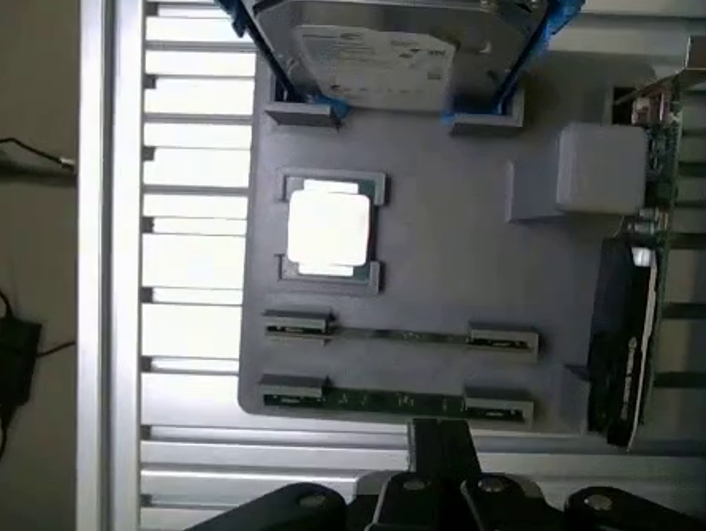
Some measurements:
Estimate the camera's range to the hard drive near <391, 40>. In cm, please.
Looks like 22.3 centimeters.

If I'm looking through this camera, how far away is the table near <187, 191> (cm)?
That's 35.8 centimeters.

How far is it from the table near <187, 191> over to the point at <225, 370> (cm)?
Close to 10.4 centimeters.

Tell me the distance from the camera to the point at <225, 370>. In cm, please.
Roughly 36.2 centimeters.

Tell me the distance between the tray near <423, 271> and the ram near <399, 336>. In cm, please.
I'd say 3.8 centimeters.

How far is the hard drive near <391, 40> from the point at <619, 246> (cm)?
I'd say 14.0 centimeters.

